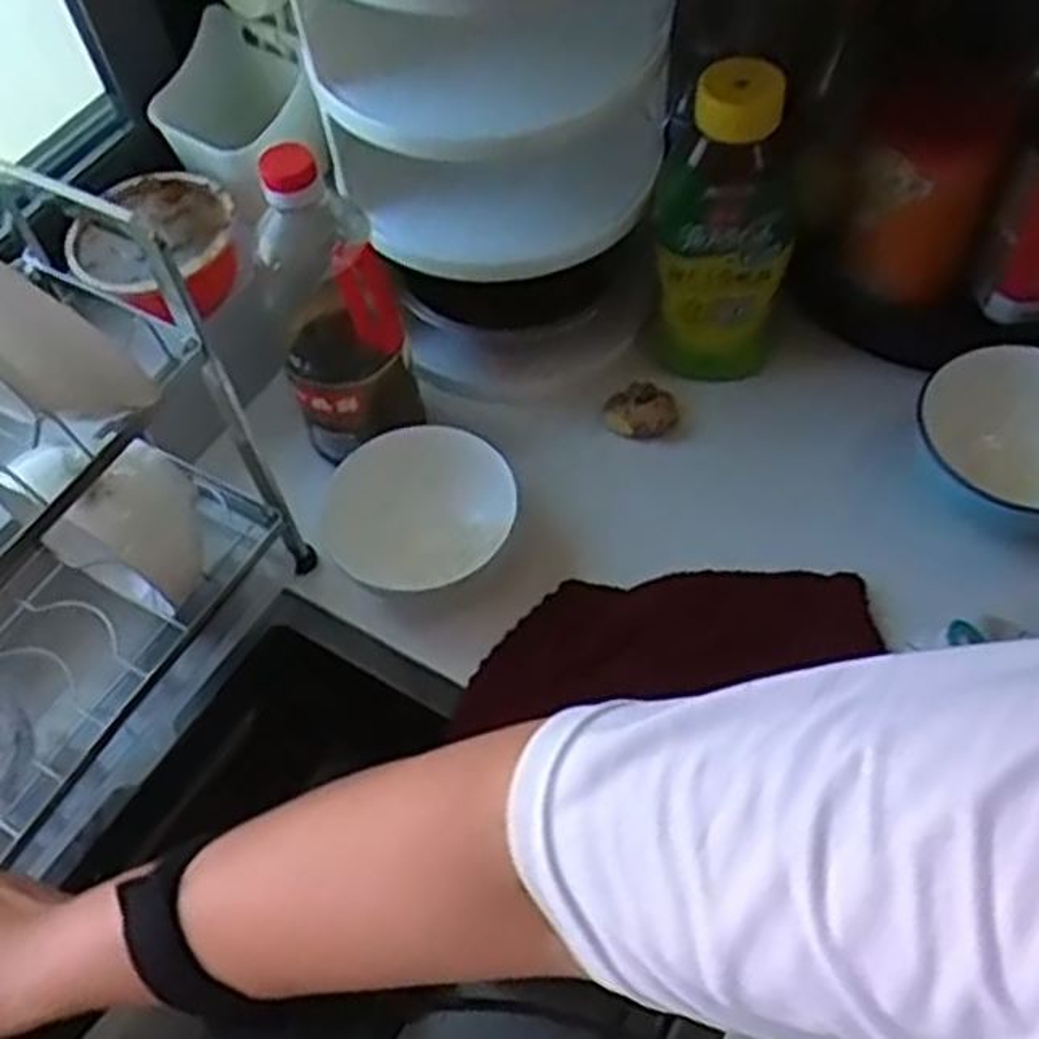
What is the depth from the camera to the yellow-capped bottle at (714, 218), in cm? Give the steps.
Edges: (722, 57), (722, 381)
True span across the line of sight ≈ 22.0 cm
Span in the image = 381 - 57 = 324 px
Focal length ≈ 1040 px
Depth = focal length * true span / span in the image = 1040 * 22.0 / 324 = 70.6 cm
